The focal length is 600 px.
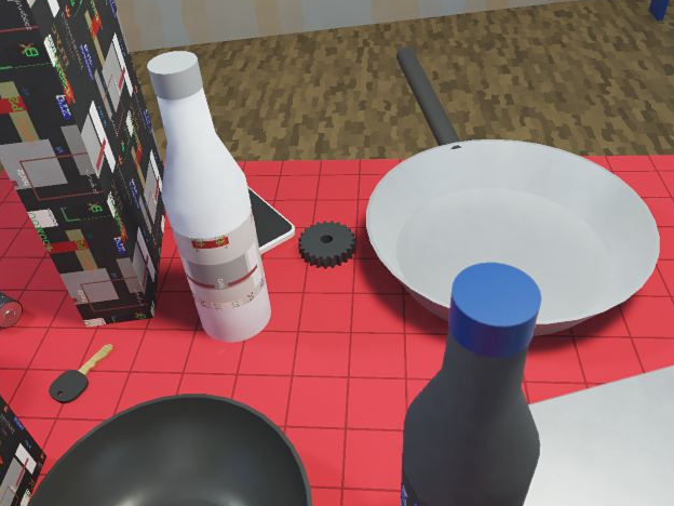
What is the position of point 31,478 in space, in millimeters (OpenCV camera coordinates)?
(-209, 154, 407)

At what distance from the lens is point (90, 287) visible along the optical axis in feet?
1.584

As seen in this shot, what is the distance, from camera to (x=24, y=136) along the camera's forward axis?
38.6 cm

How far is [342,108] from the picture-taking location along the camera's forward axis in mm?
2610

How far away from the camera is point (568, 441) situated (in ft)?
1.326

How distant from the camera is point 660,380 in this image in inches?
17.12

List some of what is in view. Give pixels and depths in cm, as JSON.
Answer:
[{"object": "pan", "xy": [509, 220], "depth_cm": 58.0}, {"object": "gear", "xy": [326, 244], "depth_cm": 55.5}, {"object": "bottle", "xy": [209, 207], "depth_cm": 39.9}]

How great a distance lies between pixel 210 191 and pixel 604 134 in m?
2.291

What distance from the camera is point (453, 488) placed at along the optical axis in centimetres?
25.3

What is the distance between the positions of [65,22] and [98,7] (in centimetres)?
9.5

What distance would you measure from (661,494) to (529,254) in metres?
0.224

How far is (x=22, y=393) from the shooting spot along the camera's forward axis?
1.536 ft

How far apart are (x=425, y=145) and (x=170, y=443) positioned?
2089 mm

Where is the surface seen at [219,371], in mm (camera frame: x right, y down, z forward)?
(-93, 93, 474)

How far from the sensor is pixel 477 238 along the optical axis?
22.19 inches
